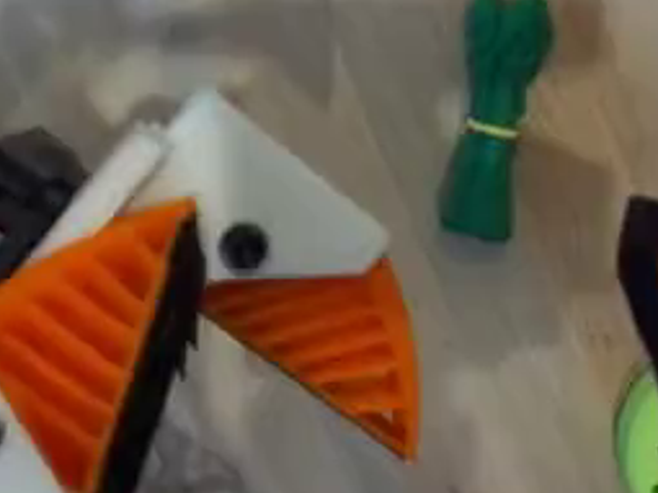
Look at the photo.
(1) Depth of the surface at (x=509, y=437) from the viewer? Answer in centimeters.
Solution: Close to 40.6cm.
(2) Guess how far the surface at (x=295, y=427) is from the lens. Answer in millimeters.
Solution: I'd estimate 403mm.
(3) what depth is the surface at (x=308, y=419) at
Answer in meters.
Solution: Close to 0.402m.
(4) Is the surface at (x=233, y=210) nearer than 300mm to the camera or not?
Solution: Yep.
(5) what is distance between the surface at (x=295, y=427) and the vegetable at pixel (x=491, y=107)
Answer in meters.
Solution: Around 0.157m.
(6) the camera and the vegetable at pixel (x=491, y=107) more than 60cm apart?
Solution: Nope.
